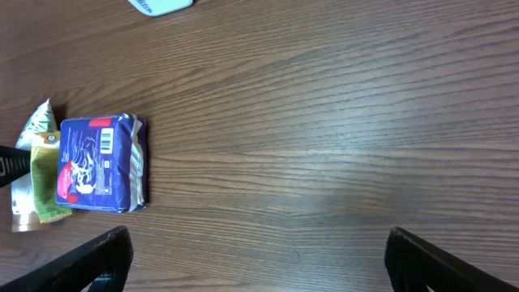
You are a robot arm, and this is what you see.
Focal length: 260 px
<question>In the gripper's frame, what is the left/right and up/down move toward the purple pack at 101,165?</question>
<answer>Move 21 cm to the left and 10 cm down.</answer>
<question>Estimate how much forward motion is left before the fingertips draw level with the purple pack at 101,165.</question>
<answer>23 cm more.</answer>
